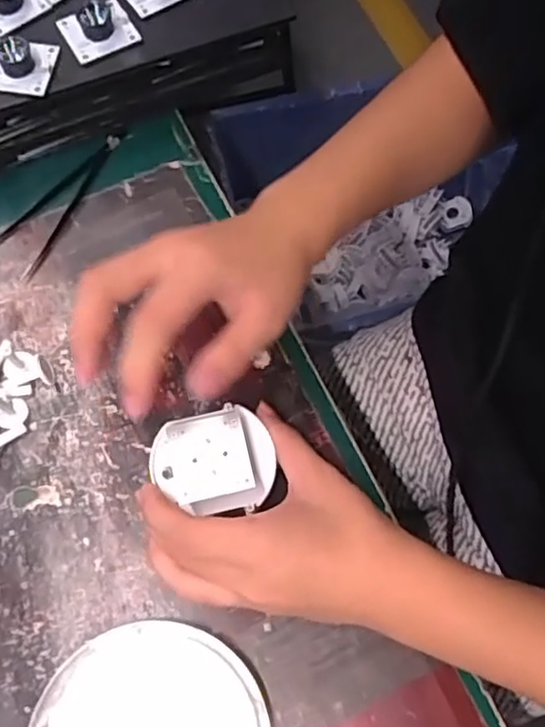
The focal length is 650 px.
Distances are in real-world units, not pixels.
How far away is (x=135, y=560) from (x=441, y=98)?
0.36 meters

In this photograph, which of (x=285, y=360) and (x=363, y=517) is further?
(x=285, y=360)

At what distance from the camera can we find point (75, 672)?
0.36 metres

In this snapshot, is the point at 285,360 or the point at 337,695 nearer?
the point at 337,695

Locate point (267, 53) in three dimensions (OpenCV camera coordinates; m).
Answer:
(-0.004, -0.233, 0.498)

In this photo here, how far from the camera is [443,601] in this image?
0.34m

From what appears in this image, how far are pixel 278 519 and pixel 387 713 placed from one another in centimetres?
13.3

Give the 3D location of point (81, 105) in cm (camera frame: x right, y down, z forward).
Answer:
(-13.0, -17.6, 45.2)

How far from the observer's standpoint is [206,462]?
0.36 meters

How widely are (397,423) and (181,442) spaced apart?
0.973ft

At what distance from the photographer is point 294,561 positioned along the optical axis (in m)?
0.33

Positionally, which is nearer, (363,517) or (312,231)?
(363,517)

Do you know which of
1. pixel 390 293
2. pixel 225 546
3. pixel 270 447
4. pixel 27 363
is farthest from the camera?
pixel 390 293

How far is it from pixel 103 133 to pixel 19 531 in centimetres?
28.5

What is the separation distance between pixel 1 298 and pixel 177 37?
0.21 m

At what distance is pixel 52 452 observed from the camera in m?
0.41

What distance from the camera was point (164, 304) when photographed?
329mm

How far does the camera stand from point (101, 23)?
1.424 ft

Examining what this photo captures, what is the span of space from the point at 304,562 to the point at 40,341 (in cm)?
23.0

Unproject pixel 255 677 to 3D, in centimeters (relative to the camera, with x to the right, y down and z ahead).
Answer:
(-1.0, 18.0, 36.8)

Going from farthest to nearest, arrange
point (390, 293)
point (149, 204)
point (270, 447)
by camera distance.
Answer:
point (390, 293), point (149, 204), point (270, 447)

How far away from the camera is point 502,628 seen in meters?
0.34

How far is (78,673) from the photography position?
1.190 ft
